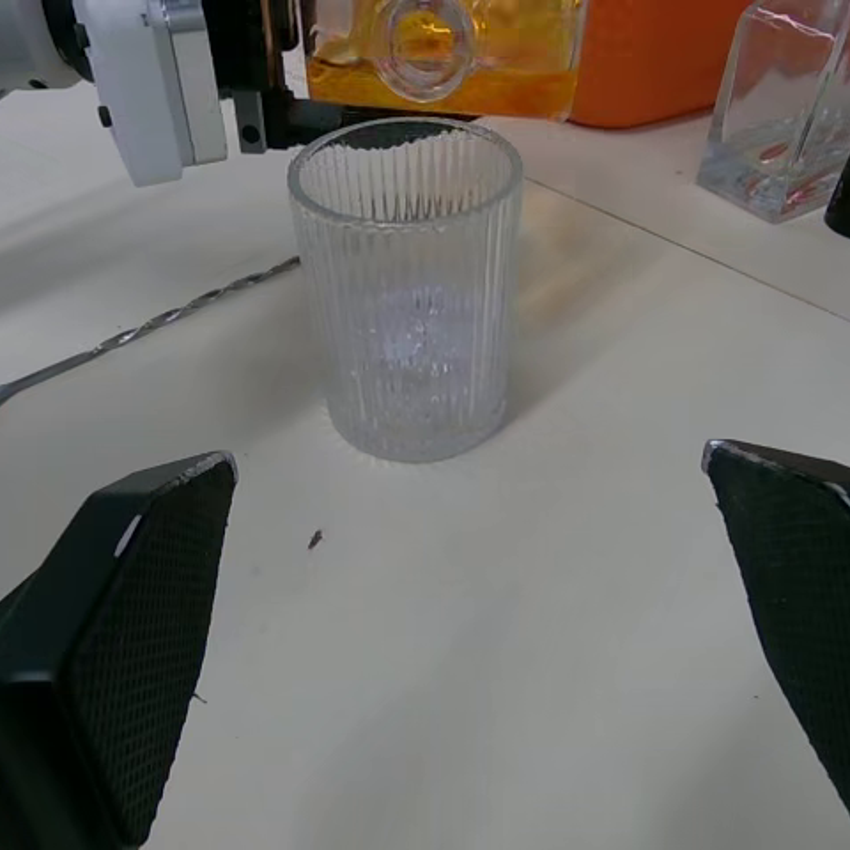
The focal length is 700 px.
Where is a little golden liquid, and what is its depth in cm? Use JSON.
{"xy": [521, 43], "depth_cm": 20.4}
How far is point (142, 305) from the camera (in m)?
0.308
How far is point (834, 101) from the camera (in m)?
0.306
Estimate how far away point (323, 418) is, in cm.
25.9
